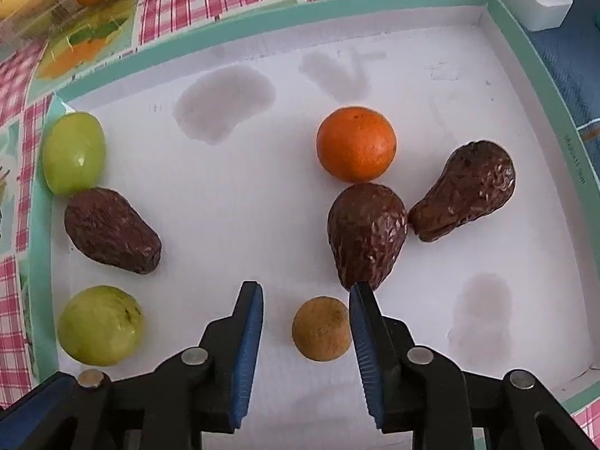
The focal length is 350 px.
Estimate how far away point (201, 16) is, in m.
0.210
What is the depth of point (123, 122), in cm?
19.2
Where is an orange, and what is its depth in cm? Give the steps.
Position in the image: (356, 142)
Edge pixels: (316, 144), (397, 144)
Size in the image = 397 - 316 = 81 px
Actual size ≈ 3.5 cm
Depth = focal length * actual size / size in the image = 350 * 3.5 / 81 = 15.1 cm
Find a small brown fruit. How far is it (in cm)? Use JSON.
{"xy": [321, 328], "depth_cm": 12.7}
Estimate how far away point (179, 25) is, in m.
0.211
